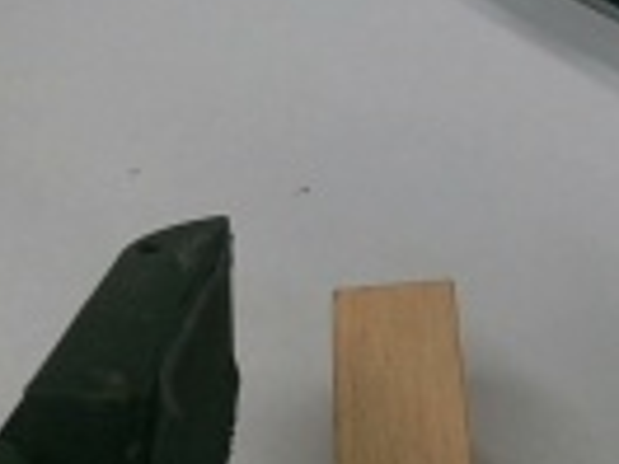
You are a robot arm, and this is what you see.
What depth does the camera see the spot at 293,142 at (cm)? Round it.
17 centimetres
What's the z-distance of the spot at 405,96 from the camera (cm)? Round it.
17 centimetres
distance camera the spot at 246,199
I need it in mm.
164 millimetres
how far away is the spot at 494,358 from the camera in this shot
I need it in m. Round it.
0.14 metres
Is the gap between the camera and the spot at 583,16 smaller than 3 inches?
no
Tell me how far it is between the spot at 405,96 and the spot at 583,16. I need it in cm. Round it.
4 centimetres
